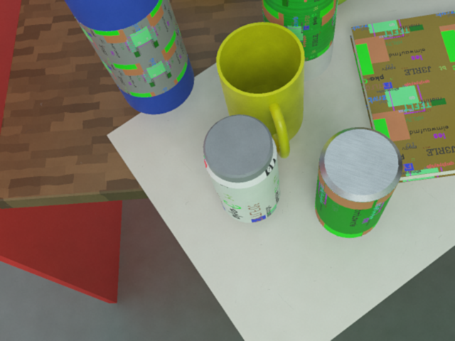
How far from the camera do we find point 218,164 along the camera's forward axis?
1.357 ft

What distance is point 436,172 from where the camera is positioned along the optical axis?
0.510 m

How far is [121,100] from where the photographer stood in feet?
1.979

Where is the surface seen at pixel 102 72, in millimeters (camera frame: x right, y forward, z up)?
(-155, 623, 122)

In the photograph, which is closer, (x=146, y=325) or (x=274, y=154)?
(x=274, y=154)

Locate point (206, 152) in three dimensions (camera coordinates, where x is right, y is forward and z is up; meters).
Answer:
(-0.017, 0.419, 0.015)

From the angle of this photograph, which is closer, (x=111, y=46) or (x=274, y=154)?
(x=274, y=154)

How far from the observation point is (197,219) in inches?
21.03

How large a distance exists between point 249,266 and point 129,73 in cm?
22.9

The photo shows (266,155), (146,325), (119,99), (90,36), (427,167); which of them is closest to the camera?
(266,155)

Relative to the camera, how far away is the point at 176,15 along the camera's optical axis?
25.22 inches

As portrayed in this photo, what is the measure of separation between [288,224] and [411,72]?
21.5 cm

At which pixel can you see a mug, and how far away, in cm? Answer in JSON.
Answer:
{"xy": [261, 72], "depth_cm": 55.7}

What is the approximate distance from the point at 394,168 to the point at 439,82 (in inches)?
7.57

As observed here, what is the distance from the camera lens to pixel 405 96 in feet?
1.767

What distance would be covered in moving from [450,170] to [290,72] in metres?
0.189

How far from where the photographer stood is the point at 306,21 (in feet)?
1.584

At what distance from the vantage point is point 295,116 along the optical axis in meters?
0.518

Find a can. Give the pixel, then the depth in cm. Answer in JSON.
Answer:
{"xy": [355, 180], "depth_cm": 40.0}
